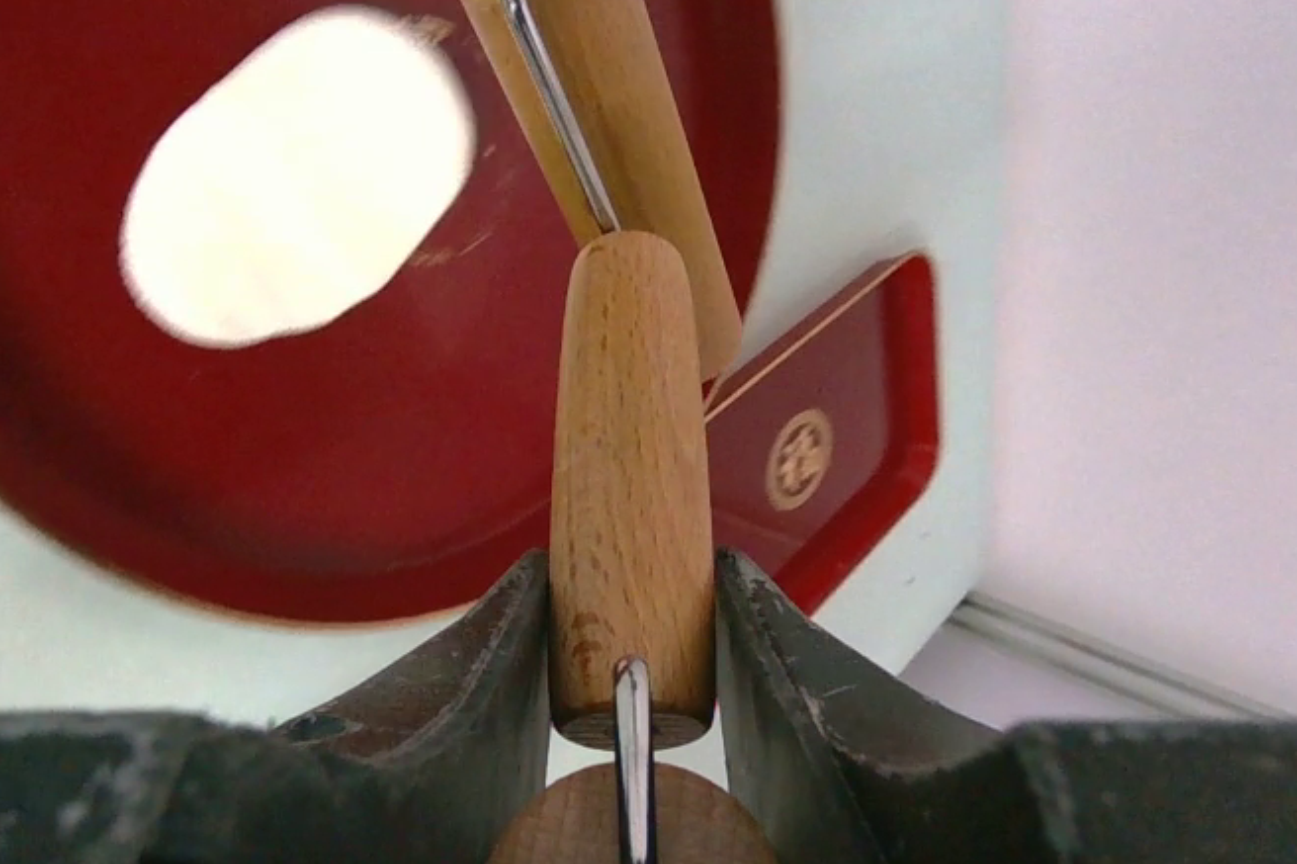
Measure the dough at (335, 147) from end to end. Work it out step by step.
True size ≈ 11.3 cm
Opposite edges: (160, 323), (435, 47)
Size in pixels = √((435 − 160)² + (323 − 47)²) = 390 px
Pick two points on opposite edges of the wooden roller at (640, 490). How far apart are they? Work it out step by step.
True size ≈ 2.4 cm
Opposite edges: (554, 490), (708, 490)
Size in pixels = 708 − 554 = 154 px
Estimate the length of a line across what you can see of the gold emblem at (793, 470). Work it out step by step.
True size ≈ 5.9 cm
Opposite edges: (775, 508), (822, 413)
Size in pixels = √((822 − 775)² + (508 − 413)²) = 106 px
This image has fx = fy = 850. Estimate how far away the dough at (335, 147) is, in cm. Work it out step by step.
Distance = focal length × true size / size in pixels = 850 × 11.3 / 390 = 24.6 cm
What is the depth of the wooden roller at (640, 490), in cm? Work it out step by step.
Distance = focal length × true size / size in pixels = 850 × 2.4 / 154 = 13.2 cm
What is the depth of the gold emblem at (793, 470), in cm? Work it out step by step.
Distance = focal length × true size / size in pixels = 850 × 5.9 / 106 = 47.3 cm
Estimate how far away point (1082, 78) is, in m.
0.488
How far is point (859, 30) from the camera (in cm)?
40.2
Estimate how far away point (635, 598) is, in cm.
11.9
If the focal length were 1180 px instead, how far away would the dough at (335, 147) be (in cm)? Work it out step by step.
Distance = focal length × true size / size in pixels = 1180 × 11.3 / 390 = 34.2 cm
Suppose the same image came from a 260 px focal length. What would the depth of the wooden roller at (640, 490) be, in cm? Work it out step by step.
Distance = focal length × true size / size in pixels = 260 × 2.4 / 154 = 4.1 cm
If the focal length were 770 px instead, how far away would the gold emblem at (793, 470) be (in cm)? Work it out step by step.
Distance = focal length × true size / size in pixels = 770 × 5.9 / 106 = 42.9 cm
